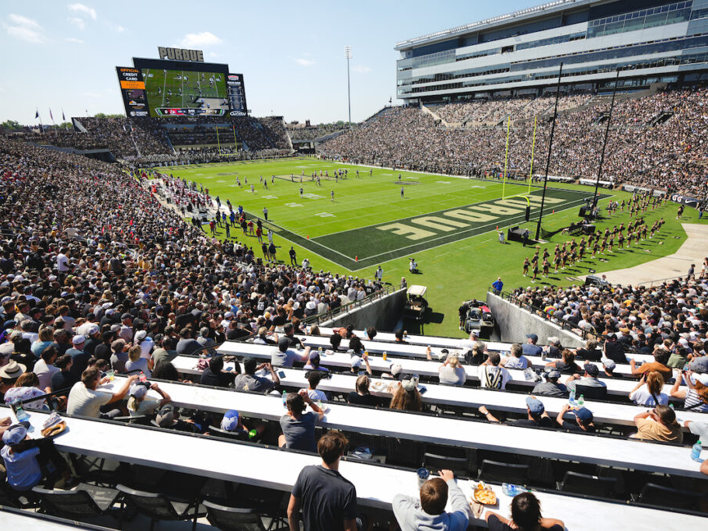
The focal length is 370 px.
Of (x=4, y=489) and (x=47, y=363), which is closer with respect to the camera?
(x=4, y=489)

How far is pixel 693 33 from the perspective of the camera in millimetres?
54273

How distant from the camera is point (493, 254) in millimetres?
26781

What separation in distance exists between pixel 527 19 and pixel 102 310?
95217 mm

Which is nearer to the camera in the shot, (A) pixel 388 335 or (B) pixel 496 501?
(B) pixel 496 501

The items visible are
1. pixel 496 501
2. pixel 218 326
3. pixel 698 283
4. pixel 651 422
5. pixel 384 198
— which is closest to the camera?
pixel 496 501

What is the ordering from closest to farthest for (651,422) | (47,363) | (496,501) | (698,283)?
1. (496,501)
2. (651,422)
3. (47,363)
4. (698,283)

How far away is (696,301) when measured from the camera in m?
14.2

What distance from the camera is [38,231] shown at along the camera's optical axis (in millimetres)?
19045

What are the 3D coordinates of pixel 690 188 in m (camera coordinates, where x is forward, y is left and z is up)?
(39.96, -37.48, 8.55)

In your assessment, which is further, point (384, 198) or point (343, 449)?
point (384, 198)

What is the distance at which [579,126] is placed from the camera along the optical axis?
6188 cm

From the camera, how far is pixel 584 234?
97.8 ft

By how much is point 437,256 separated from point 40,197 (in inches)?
1100

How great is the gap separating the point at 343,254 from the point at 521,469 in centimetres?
2387

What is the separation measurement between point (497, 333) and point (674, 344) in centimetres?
891

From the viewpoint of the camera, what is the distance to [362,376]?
550 centimetres

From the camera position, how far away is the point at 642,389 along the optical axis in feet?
19.3

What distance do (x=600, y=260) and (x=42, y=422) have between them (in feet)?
95.0

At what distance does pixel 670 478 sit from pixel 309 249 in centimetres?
2615

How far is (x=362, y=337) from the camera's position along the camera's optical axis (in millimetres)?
11865

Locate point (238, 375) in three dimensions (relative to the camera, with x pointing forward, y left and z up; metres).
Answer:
(6.23, 1.88, -1.81)

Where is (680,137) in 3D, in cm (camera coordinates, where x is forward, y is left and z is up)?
(4796, -4358, 1709)
